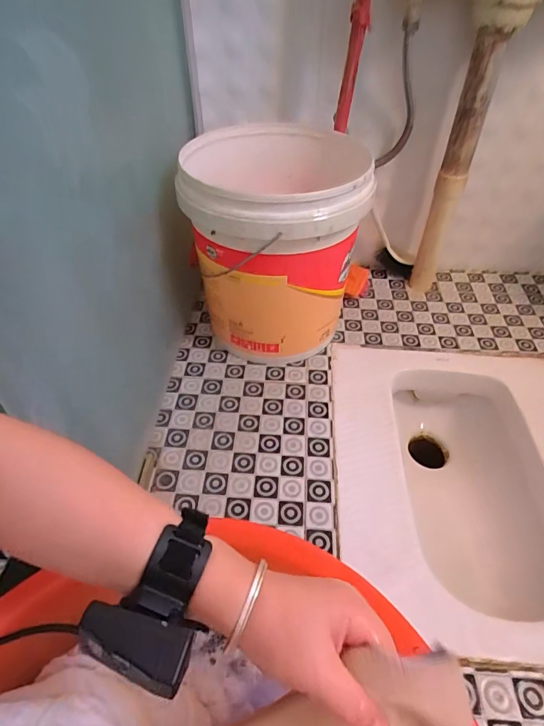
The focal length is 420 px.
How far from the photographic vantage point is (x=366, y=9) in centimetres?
57.0

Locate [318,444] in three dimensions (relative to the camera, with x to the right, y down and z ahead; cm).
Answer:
(7.4, 12.9, 66.5)

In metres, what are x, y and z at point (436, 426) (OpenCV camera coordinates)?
(0.332, 0.128, 0.856)

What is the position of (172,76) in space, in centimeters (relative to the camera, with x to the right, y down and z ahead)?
(-11.0, -31.8, 46.9)

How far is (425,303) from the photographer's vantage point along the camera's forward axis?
0.880 metres

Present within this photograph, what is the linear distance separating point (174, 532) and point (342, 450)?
1.359 feet

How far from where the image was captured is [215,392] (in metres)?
0.737

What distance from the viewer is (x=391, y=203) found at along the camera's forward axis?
83.0cm

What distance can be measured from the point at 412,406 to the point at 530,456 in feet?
0.814

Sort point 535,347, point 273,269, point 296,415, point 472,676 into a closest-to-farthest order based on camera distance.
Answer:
point 472,676, point 273,269, point 296,415, point 535,347

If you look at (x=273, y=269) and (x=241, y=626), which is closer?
(x=241, y=626)

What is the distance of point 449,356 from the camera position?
790mm

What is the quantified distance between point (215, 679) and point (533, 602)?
1.361ft

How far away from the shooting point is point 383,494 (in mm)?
610

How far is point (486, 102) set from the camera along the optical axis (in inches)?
25.39

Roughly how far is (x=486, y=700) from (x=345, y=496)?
0.261m

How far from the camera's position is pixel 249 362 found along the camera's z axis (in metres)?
0.780

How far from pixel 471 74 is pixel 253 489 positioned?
68.5cm

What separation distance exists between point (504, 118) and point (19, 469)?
82.5 centimetres

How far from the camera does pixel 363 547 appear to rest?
559mm

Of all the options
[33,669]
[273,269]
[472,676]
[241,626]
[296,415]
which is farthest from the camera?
[296,415]

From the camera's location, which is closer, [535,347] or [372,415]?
[372,415]
